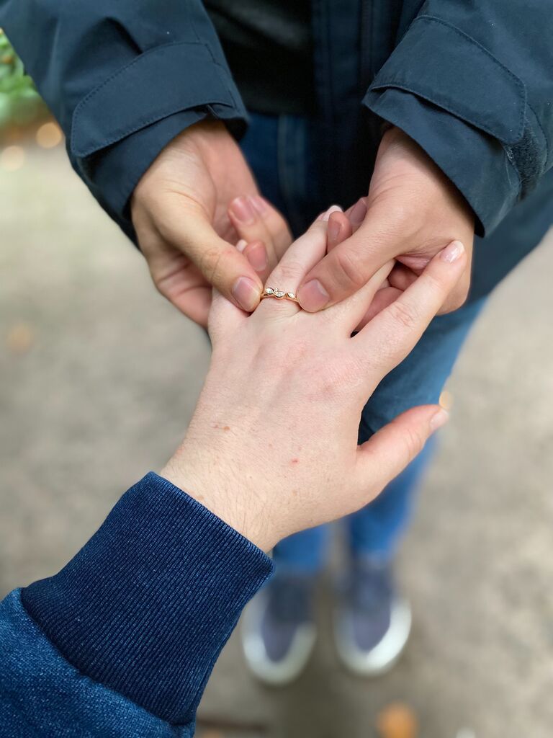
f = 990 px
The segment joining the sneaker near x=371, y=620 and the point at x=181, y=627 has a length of 84 cm.
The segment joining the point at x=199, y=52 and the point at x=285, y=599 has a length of 101 cm.
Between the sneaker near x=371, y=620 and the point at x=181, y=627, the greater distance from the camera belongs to the sneaker near x=371, y=620.
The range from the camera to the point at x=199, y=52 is 117 cm.
